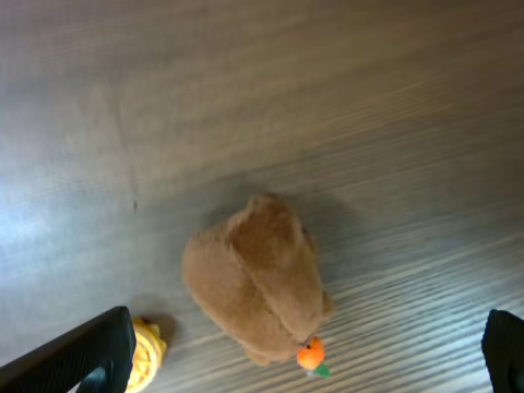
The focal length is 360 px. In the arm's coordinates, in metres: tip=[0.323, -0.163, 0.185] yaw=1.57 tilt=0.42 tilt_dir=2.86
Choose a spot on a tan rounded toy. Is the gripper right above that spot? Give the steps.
Tan rounded toy: at (252, 280)
Spot straight below the gripper: (287, 245)
Error right in the image ≈ -0.021 m
Error up in the image ≈ -0.017 m
Image right, in the arm's axes = (cos(yaw), sin(yaw)) = (cos(1.57), sin(1.57)) = (0.001, 1.000)
Image up, in the arm's axes = (-sin(yaw), cos(yaw)) = (-1.000, 0.001)
Move = error right × image right + error up × image up = -0.021 × (0.001, 1.000) + (-0.017) × (-1.000, 0.001) = (0.017, -0.021) m
Target = tip + move = (0.323, -0.163) + (0.017, -0.021) = (0.340, -0.184) m
Distance to move = √(0.017² + (-0.021)²) = 0.027 m
Lined up (within 0.02 m)? 0.027 ≥ 0.02, so no
